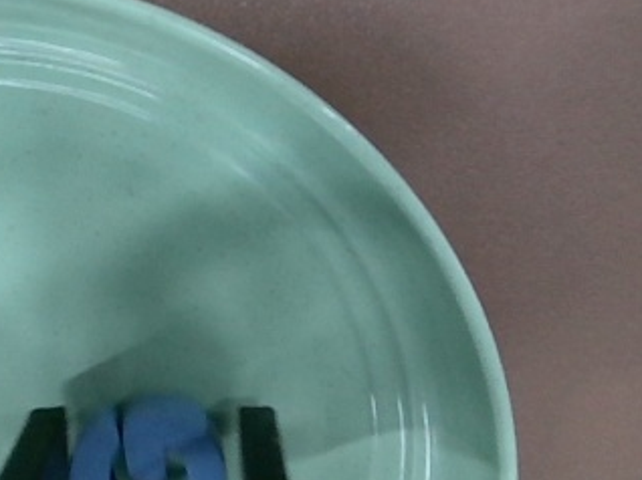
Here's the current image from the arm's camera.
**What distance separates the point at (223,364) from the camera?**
About 0.160 meters.

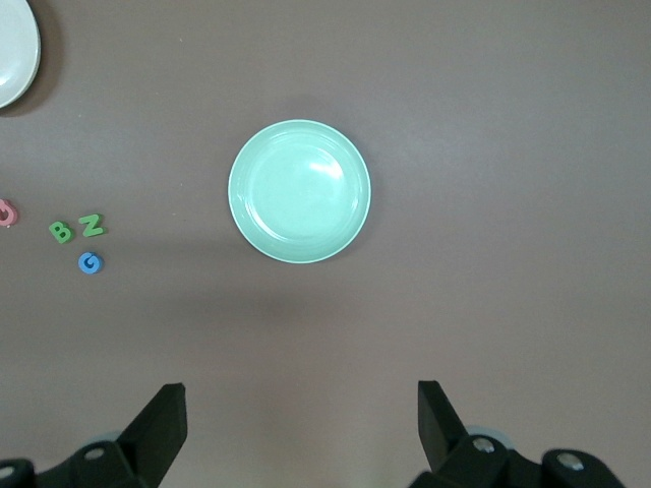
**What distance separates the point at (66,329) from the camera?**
About 0.614 meters.

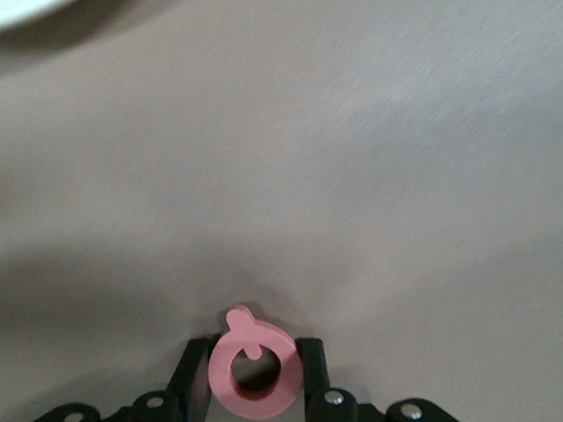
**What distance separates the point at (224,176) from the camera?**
About 0.159 meters.

